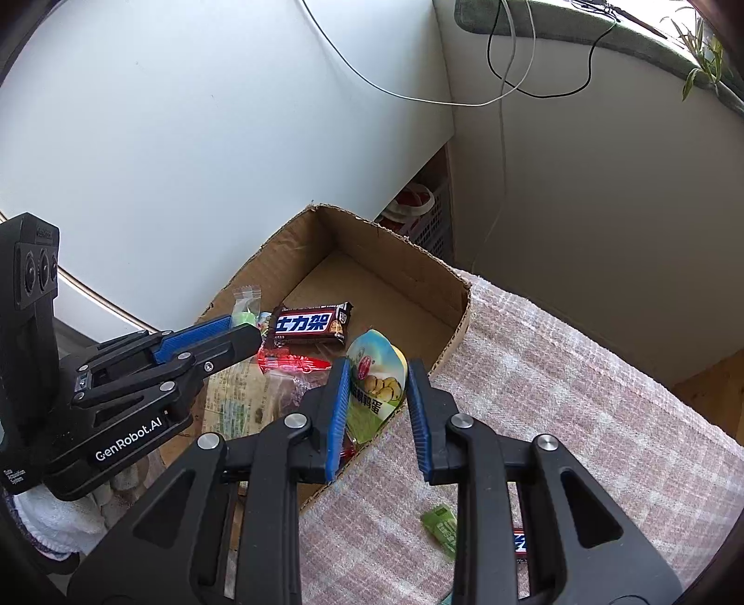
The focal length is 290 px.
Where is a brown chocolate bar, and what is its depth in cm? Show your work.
Position in the image: (311, 324)
Edges: (308, 307), (310, 342)
Size in the image = √((310 − 308)² + (342 − 307)²) = 35 px
Real size ≈ 2.9 cm
Distance = focal length × real size ÷ size in the image = 290 × 2.9 ÷ 35 = 24.0 cm
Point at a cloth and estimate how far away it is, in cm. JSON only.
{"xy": [528, 374], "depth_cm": 18.8}
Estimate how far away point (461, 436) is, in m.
0.069
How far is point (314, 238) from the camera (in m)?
0.265
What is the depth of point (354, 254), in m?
0.267
